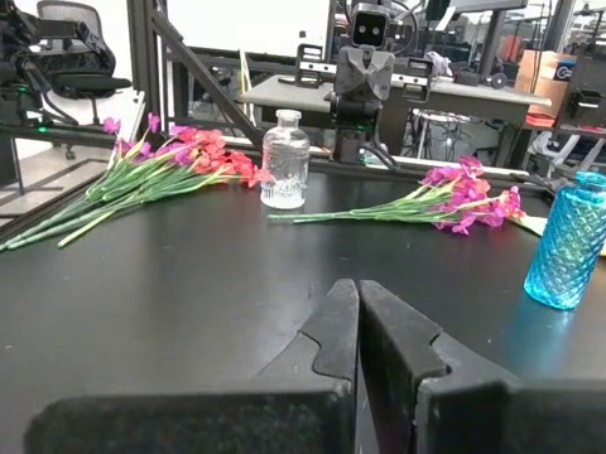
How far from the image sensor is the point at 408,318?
79mm

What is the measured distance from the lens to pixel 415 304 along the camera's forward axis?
0.392 m

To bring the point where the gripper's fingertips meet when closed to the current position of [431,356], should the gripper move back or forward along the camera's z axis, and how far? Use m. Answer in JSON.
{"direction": "back", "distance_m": 0.044}

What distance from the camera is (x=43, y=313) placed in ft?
1.118

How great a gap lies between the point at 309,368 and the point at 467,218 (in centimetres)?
54.0

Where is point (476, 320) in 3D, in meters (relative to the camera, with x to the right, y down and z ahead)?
(0.164, 0.089, 0.377)

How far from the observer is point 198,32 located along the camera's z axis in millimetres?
3055

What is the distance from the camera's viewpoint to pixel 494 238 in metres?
0.550

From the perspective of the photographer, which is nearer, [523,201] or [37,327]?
[37,327]

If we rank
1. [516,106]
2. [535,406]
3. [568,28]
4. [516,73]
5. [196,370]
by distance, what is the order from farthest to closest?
[568,28] > [516,73] > [516,106] > [196,370] > [535,406]

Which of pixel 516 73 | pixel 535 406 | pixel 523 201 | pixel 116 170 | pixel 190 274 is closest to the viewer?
pixel 535 406

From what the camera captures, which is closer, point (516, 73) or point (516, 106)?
point (516, 106)

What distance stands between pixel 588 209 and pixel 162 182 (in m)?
0.513

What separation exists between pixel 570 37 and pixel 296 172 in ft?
11.883

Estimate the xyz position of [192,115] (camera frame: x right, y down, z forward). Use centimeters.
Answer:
(-95.7, -97.8, 364.0)

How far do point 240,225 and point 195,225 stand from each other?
0.055 m

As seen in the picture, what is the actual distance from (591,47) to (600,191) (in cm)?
209.9

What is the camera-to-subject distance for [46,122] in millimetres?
816

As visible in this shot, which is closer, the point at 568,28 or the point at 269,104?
the point at 269,104

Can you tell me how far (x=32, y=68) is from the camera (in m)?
0.734

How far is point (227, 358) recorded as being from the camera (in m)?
0.310

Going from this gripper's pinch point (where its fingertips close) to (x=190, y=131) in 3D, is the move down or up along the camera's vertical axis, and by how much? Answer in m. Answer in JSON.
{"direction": "up", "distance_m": 0.174}

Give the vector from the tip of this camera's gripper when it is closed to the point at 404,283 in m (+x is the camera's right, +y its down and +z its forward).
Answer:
(0.091, 0.041, 0.318)

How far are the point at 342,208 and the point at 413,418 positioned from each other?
0.540m

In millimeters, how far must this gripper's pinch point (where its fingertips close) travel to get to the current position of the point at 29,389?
269

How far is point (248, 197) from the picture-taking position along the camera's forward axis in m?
0.612

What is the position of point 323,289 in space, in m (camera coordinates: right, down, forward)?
(0.021, 0.061, 0.405)
